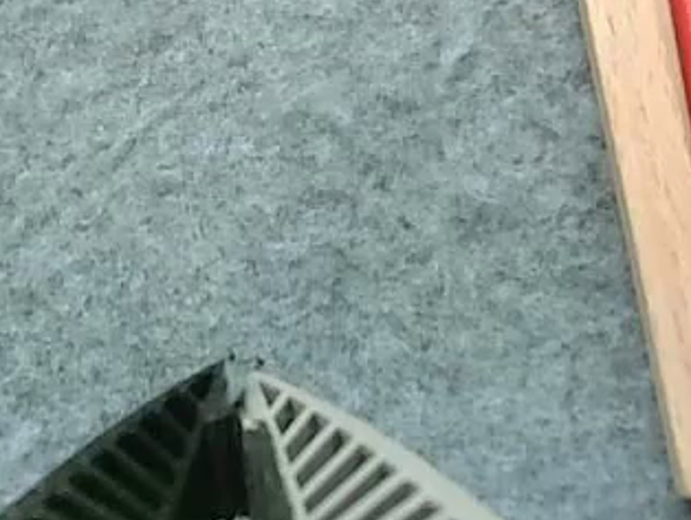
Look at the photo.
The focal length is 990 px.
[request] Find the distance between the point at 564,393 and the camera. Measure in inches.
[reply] Roughly 5.6 in.
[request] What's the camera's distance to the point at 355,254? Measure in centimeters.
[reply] Roughly 15.2 cm.
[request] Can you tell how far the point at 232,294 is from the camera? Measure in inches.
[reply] Roughly 6.1 in.
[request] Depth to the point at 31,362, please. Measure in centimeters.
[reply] Roughly 16.0 cm.
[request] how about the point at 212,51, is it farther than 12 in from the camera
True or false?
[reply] False.
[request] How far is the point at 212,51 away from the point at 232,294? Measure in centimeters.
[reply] Roughly 4.1 cm.
